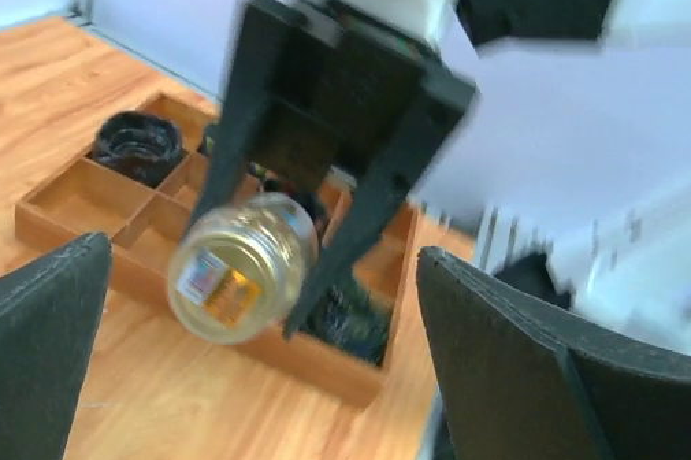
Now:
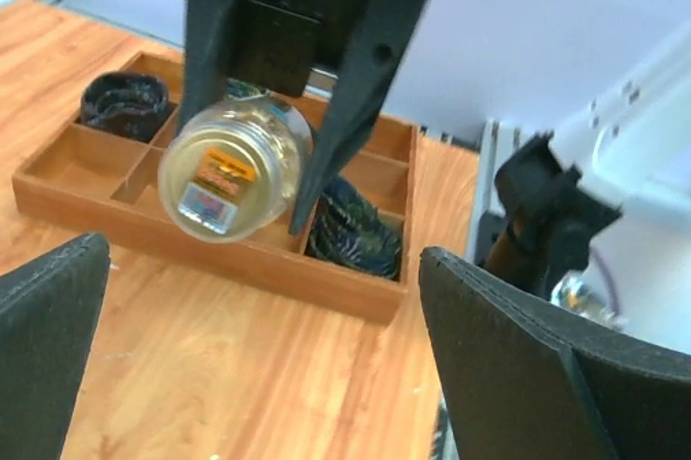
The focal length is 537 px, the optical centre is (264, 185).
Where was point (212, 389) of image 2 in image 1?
[180, 454]
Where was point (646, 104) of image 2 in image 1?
[647, 244]
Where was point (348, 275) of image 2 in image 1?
[332, 354]
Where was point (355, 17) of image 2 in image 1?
[383, 138]
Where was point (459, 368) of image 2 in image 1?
on the gripper
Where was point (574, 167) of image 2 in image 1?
[568, 286]
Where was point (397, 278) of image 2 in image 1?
[380, 363]
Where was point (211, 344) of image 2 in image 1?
[186, 405]
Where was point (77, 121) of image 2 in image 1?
[88, 155]
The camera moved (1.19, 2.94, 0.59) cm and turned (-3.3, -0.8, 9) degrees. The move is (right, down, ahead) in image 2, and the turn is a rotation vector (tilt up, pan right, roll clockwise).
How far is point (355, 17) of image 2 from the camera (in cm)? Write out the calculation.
Same point in image 1: (383, 138)
Lens distortion: small
Corrected for the turn = (383, 138) rotated by (3.3, 0.8, -9) degrees = (380, 88)
Disparity in y = 88 - 17 = 71 px
Pixels from centre = 88 - 185 = -97 px
Depth = (focal length · move down - pixels from centre · move ahead) / disparity = (537 · 2.94 - (-97) · 0.59) / 71 = (1578.78 - (-57.23)) / 71 = 1636.01 / 71 = 23.0 cm
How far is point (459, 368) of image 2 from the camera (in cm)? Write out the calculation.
Same point in image 1: it moves with the camera, so can't triangulate
Estimated depth ≈ 11.7 cm
